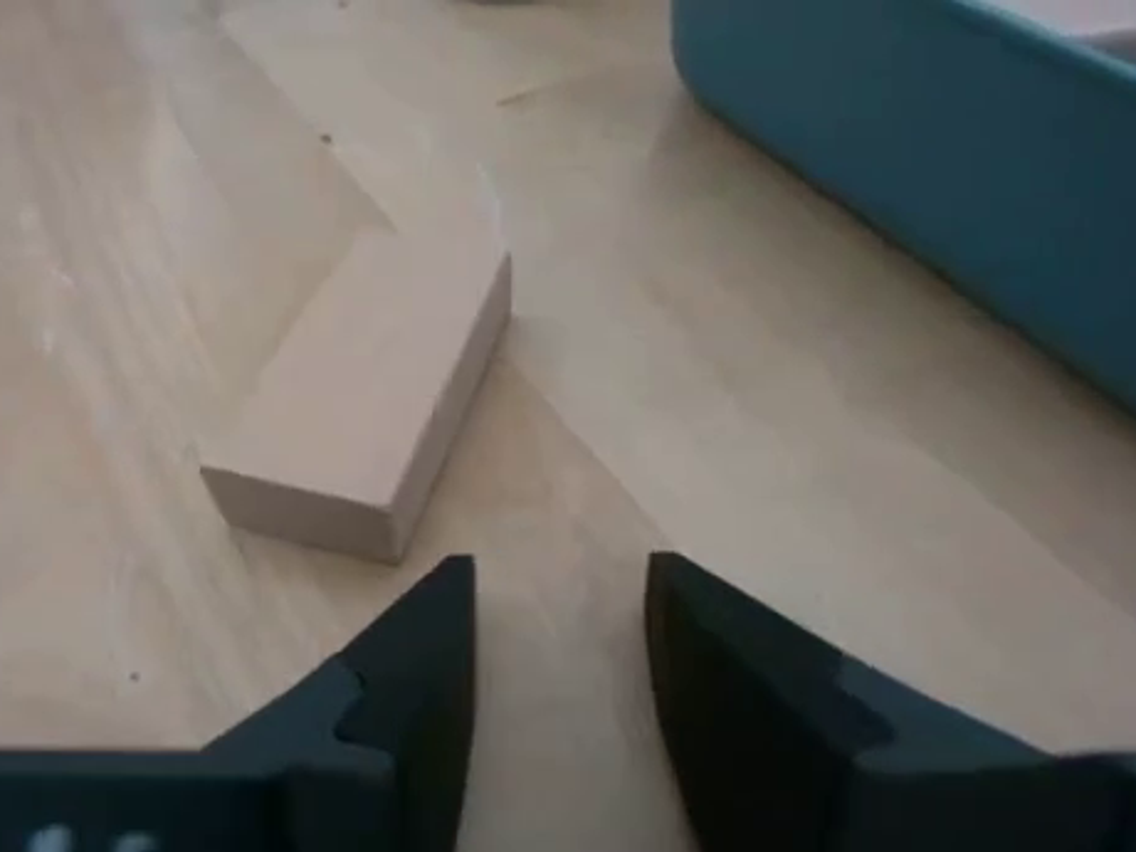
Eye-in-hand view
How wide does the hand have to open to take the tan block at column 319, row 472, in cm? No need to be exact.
I'd put it at 3 centimeters.
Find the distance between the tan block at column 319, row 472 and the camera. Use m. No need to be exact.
Looks like 0.11 meters.
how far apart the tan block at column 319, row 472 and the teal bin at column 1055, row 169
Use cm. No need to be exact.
The distance is about 11 centimeters.
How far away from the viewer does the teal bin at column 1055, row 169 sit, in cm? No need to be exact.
The depth is 12 centimeters.
